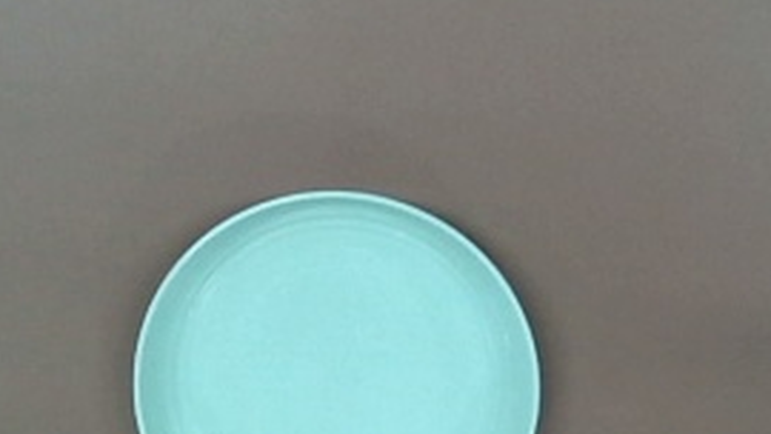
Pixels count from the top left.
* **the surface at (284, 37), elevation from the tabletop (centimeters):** 0.0
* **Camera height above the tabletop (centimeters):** 54.4
